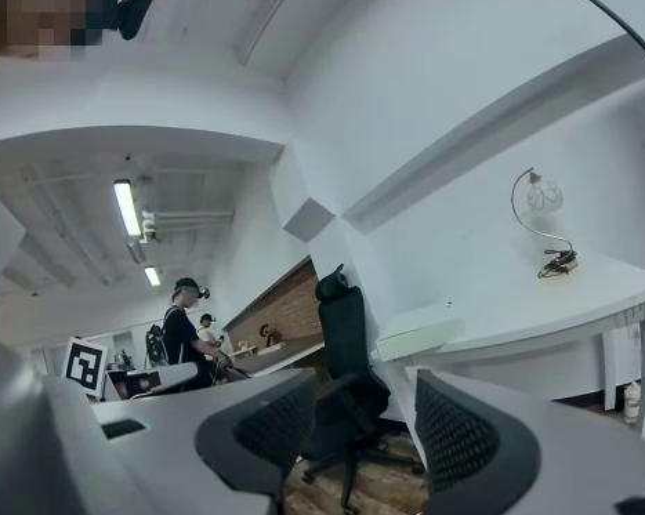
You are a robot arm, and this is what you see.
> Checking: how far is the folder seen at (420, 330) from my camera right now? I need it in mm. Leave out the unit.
477
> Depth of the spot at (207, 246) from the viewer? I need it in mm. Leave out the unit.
4563
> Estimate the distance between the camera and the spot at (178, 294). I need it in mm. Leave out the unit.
1864
